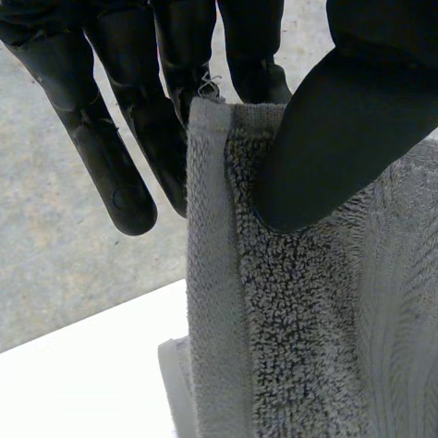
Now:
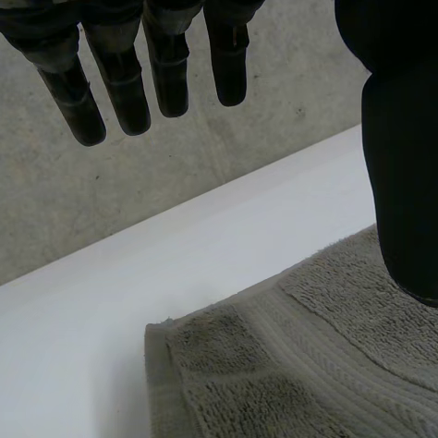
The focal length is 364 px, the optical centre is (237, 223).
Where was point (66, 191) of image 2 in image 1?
[85, 255]
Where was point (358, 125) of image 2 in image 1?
hidden
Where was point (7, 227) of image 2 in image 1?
[21, 290]
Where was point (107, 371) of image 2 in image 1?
out of view
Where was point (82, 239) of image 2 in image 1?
[95, 305]
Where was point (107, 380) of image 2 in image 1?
out of view
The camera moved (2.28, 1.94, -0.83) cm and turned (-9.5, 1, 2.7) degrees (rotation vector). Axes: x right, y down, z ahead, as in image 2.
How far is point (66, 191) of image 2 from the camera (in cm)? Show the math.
In image 1: (85, 255)
Lens distortion: small
With the camera's turn undone = (85, 255) rotated by (9.5, -1, -2.7) degrees = (78, 202)
Parallax in x = 78 - 66 = 12 px
Pixels from centre = 78 - 237 = -159 px
Depth = (focal length * move right - pixels from centre * move ahead) / parallax = (364 * 2.28 - (-159) * (-0.83)) / 12 = (829.92 - 131.97) / 12 = 697.95 / 12 = 58.2 cm
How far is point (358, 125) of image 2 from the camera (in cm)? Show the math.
In image 1: hidden, so can't triangulate
Depth ~ 81.7 cm
